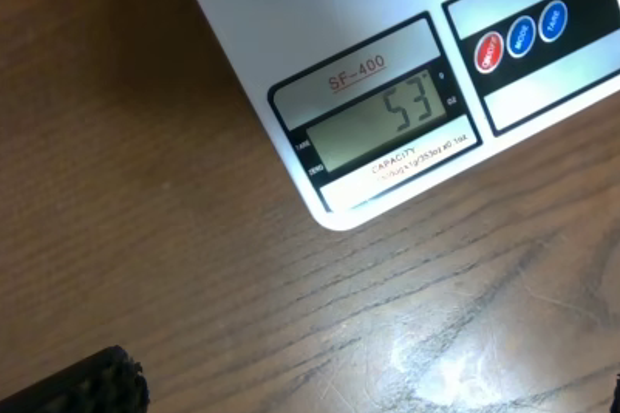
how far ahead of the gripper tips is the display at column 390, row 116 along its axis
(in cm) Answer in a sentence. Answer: In the gripper's forward direction, the gap from the tips to the display at column 390, row 116 measures 11.6 cm.
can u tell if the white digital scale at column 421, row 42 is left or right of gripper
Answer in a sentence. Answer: The side of the gripper that the white digital scale at column 421, row 42 is on is the right.
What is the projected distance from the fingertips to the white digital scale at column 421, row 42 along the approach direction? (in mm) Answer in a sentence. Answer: Looking down the gripper's axis, the fingertips are behind the white digital scale at column 421, row 42 by 125 mm.
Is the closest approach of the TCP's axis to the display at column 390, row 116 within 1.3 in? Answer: Yes
